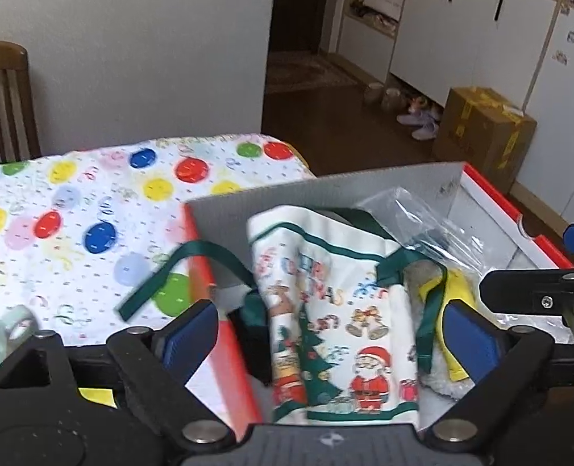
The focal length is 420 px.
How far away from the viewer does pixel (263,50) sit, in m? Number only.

1.242

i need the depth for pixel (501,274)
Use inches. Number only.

6.4

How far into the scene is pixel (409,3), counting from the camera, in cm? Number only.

211.6

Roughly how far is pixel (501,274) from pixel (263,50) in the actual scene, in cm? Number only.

123.8

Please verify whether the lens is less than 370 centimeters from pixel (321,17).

yes

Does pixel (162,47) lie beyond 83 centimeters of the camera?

yes

